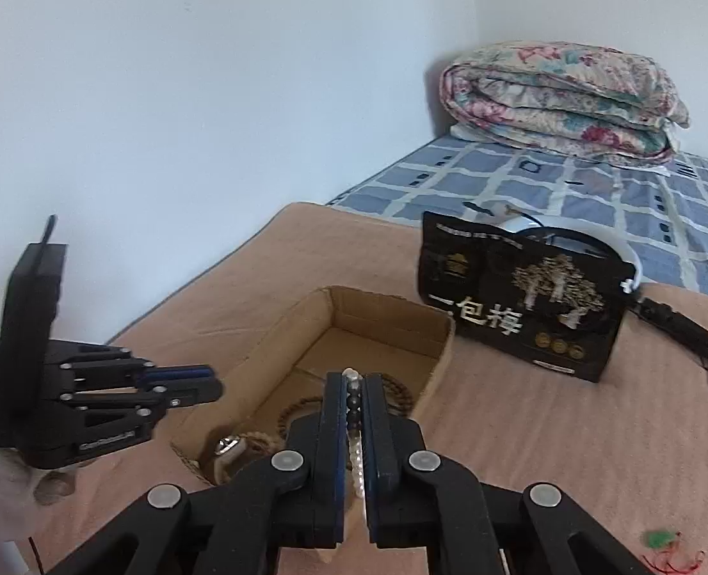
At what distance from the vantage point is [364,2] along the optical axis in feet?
2.470

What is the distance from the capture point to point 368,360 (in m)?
0.436

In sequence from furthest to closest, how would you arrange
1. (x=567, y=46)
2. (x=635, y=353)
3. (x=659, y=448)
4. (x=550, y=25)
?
(x=550, y=25)
(x=567, y=46)
(x=635, y=353)
(x=659, y=448)

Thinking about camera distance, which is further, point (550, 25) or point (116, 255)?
point (550, 25)

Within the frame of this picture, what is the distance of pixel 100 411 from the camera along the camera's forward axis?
0.180 metres

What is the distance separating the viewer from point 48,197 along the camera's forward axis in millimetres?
394

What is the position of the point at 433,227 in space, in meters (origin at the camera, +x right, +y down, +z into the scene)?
(0.086, -0.065, 0.418)

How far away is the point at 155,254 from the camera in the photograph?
1.841 ft

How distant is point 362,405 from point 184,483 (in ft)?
1.048

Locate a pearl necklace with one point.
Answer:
[356,458]

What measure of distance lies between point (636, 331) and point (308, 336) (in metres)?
0.419

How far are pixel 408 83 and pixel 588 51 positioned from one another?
538 millimetres

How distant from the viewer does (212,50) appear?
0.519 metres

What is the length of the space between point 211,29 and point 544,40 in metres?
1.276

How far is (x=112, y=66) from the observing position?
1.322ft

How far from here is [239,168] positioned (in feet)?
2.127

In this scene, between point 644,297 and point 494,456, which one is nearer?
point 494,456

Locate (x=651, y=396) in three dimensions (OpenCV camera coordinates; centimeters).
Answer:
(32.8, 12.2, 33.0)
